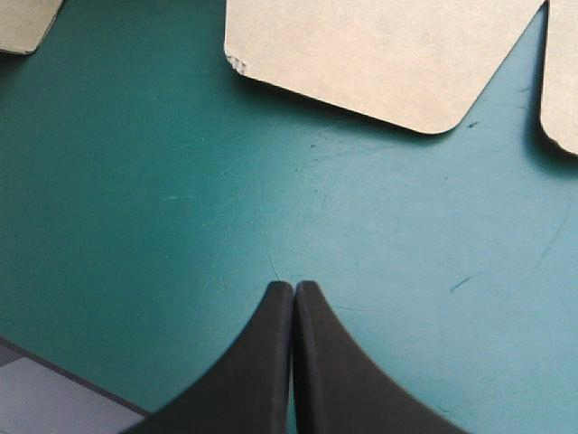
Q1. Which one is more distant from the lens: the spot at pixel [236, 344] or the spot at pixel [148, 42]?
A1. The spot at pixel [148, 42].

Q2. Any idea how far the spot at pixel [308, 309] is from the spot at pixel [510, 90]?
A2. 18.2 centimeters.

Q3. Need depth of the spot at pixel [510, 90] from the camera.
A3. 22.5 centimeters.

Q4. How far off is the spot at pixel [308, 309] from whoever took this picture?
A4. 10.0 centimeters.

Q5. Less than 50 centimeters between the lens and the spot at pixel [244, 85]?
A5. Yep.

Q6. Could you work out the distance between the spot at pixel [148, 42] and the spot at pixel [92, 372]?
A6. 17.6 centimeters.

